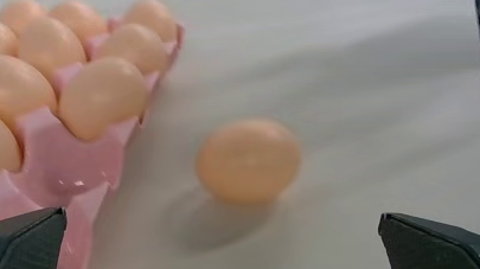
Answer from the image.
How wide does the egg @ <250, 159> measure? Report lengths in centimetres. Digits only.
Answer: 4.6
How far away from the viewer does the egg @ <250, 159> sit? Report lengths in centimetres. Digits only.
Answer: 20.1
